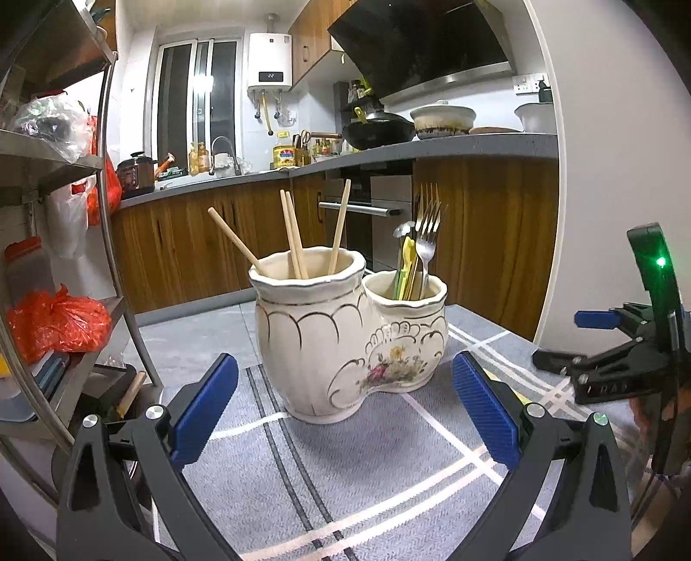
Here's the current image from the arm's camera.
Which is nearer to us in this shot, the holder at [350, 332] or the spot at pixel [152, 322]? The holder at [350, 332]
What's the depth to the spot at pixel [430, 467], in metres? ~0.154 metres
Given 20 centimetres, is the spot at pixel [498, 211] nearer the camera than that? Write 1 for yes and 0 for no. 0
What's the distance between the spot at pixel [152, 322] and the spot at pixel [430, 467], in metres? ~1.747 metres
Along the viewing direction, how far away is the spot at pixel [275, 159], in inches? ~68.2 inches
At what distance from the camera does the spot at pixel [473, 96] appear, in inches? ~34.2 inches
